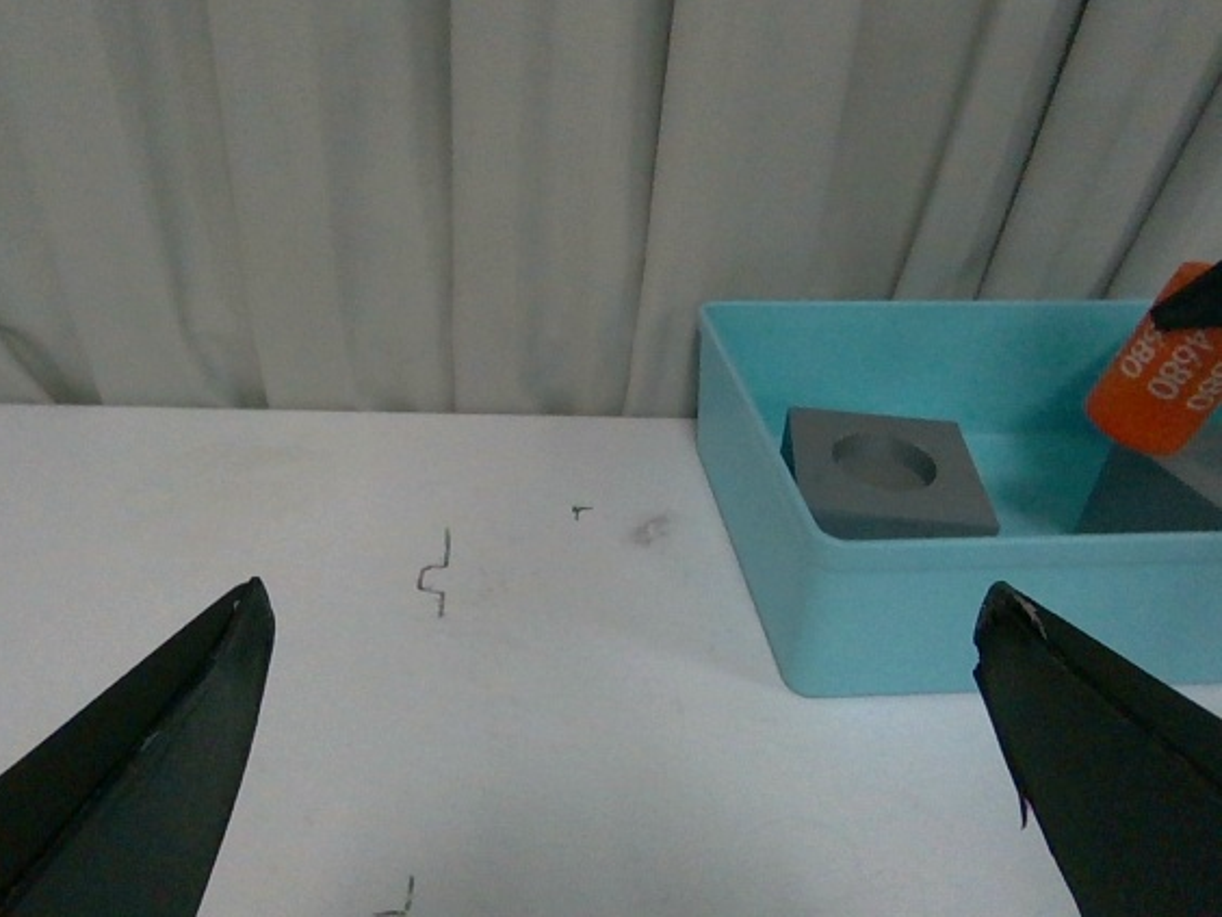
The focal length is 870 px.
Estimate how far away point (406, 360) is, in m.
0.596
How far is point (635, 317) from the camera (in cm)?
57.3
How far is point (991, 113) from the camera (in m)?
0.493
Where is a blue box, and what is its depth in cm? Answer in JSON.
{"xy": [863, 618], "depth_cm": 37.6}
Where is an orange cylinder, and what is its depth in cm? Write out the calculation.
Pixel: (1158, 395)
Edges: (1122, 443), (1204, 328)
Span in the image = √((1204 - 1122)² + (443 - 328)²) = 141 px
Real span ≈ 6.2 cm
Depth = focal length × real span / span in the image = 870 × 6.2 / 141 = 38.3 cm
